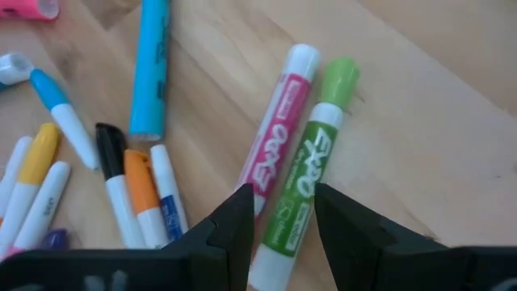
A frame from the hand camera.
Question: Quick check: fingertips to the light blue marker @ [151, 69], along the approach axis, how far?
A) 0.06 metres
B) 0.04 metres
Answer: A

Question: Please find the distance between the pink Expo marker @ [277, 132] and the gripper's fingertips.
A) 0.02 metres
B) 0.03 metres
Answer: B

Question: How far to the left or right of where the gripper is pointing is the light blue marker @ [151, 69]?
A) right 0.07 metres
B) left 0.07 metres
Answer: B

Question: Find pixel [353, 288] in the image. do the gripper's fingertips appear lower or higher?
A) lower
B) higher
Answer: B

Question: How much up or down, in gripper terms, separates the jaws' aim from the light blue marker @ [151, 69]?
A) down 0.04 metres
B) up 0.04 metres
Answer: B

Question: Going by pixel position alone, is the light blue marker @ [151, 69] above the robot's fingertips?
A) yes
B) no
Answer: A

